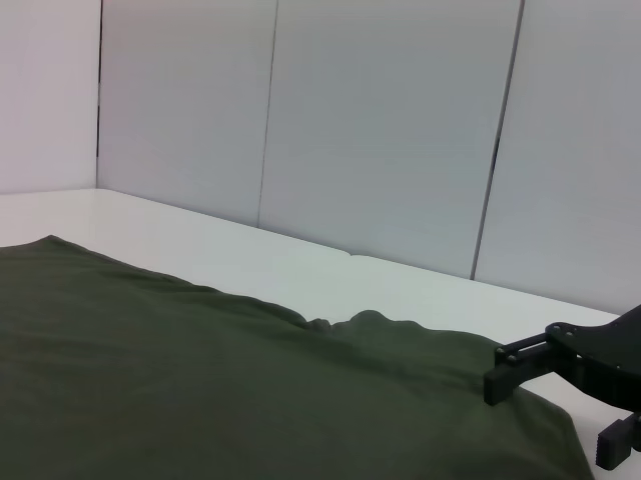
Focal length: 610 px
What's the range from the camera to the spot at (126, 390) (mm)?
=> Its depth is about 448 millimeters.
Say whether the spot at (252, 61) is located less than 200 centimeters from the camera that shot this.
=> yes
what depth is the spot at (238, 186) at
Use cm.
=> 103.9 centimeters, roughly.
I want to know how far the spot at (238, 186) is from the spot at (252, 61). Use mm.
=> Somewhere around 205 millimeters.
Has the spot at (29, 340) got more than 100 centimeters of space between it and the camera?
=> no
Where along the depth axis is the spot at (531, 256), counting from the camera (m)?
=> I'd estimate 0.815 meters.
